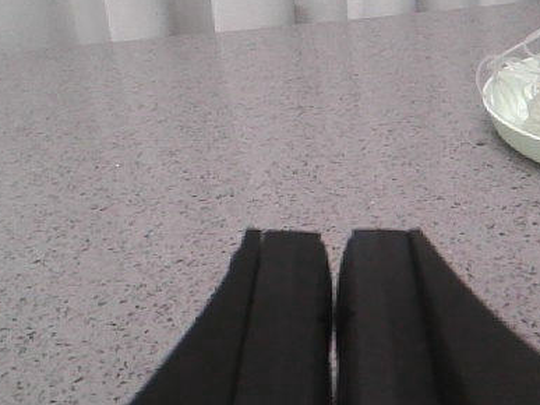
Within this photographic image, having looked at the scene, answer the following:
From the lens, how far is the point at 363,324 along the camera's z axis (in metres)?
0.093

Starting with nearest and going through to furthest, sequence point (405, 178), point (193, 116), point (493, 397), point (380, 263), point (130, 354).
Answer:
point (493, 397) → point (380, 263) → point (130, 354) → point (405, 178) → point (193, 116)

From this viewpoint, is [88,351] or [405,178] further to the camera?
[405,178]

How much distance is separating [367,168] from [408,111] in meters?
0.085

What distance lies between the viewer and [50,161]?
17.28 inches

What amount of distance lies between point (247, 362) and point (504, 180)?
0.279 metres

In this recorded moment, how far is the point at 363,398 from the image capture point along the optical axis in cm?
8.1

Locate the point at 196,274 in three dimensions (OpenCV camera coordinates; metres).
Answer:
(-0.031, 0.030, 0.300)

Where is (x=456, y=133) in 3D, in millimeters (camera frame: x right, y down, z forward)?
(110, -40, 393)

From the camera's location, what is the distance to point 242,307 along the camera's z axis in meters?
0.094

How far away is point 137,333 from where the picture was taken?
271mm

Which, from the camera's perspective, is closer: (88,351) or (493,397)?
(493,397)

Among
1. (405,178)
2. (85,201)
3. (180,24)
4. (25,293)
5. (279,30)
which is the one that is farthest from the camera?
(180,24)

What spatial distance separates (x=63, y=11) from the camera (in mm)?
755

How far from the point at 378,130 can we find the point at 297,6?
36.0 cm

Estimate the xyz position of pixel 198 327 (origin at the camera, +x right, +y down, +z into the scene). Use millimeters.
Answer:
(-9, 15, 90)

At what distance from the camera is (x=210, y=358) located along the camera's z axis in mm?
83

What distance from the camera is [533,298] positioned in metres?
0.252

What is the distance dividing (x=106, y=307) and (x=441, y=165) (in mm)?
181

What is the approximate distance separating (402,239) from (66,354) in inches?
7.37

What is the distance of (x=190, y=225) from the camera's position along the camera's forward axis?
339mm

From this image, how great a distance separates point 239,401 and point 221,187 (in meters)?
0.296

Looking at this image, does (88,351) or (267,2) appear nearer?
(88,351)
